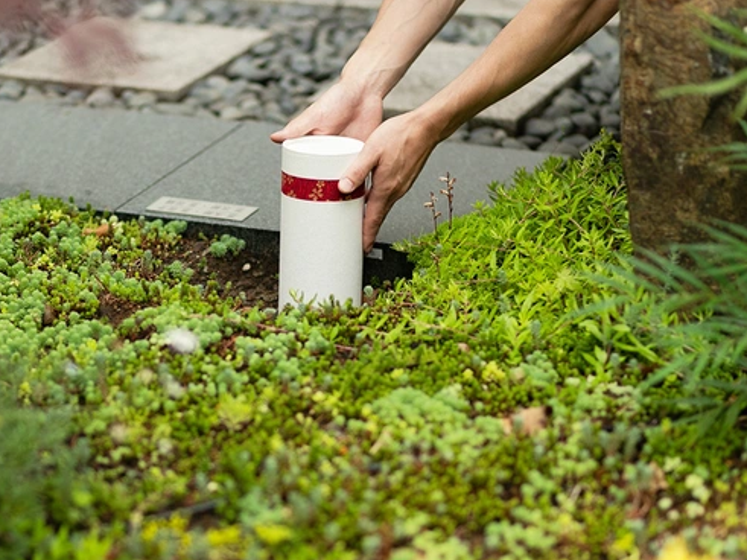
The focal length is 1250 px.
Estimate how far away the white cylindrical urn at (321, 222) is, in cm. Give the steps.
Opposite edges: (321, 135), (321, 304)
Real size ~ 36.2 cm
Size in the image = 304 - 135 = 169 px
Depth = focal length * real size / size in the image = 1250 * 36.2 / 169 = 267.8 cm
